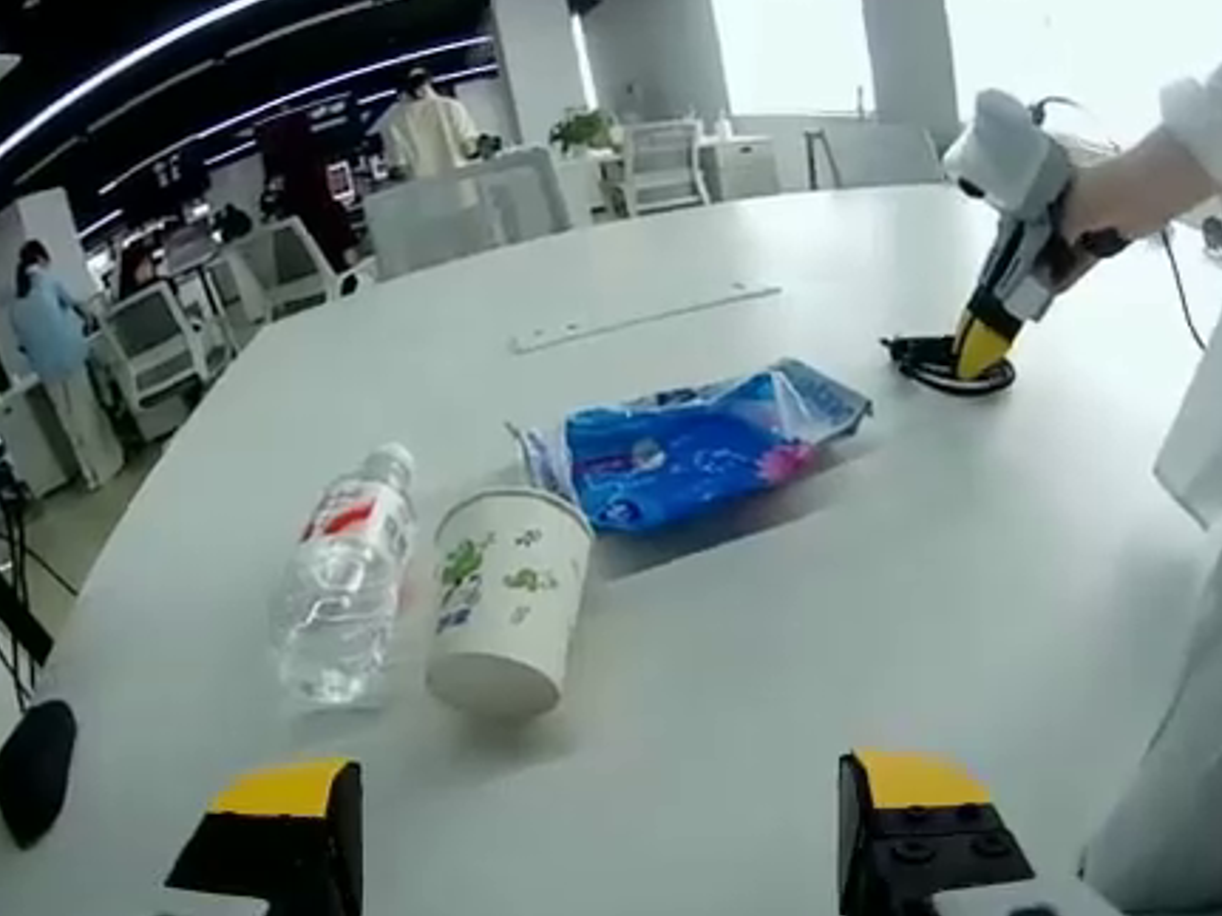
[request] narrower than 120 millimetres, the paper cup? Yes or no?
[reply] Yes
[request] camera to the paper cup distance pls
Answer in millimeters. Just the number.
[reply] 213
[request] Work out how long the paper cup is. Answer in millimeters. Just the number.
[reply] 86
